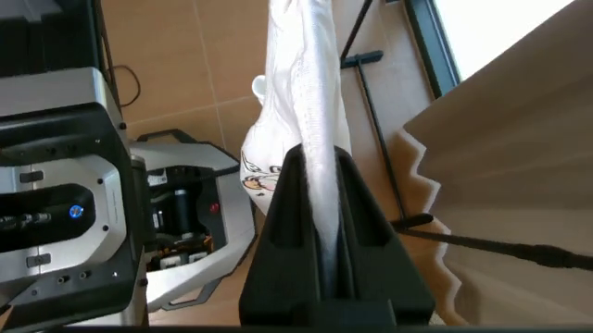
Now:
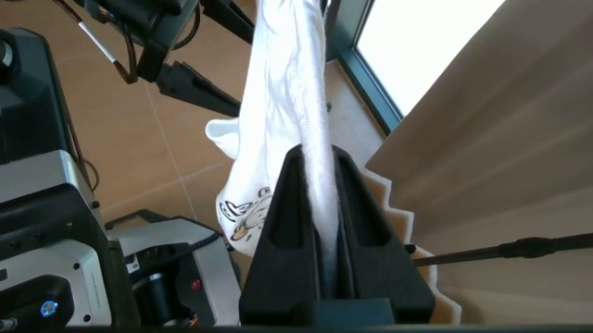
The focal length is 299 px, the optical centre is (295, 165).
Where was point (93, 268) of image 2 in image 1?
[114, 186]
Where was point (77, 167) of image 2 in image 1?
[107, 87]
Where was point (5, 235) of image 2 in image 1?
[43, 140]
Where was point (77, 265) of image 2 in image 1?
[100, 181]
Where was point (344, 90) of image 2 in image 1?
[402, 38]
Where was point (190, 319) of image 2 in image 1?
[206, 235]
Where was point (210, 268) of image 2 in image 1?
[229, 196]
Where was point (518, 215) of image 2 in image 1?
[549, 216]
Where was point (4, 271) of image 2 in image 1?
[40, 173]
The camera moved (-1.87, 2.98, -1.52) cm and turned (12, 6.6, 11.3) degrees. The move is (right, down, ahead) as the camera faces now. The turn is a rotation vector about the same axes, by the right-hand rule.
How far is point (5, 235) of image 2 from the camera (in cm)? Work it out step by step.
In image 1: (43, 140)
Lens distortion: too large to triangulate
Depth by eye: about 36.9 cm
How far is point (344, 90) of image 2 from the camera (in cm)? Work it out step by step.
In image 1: (402, 38)
Lens distortion: small
Without the rotation = (402, 38) rotated by (-12, -6.6, -11.3) degrees = (341, 96)
Shift in y = 96 - 90 = 6 px, too small to triangulate
Depth by eye: about 157.9 cm
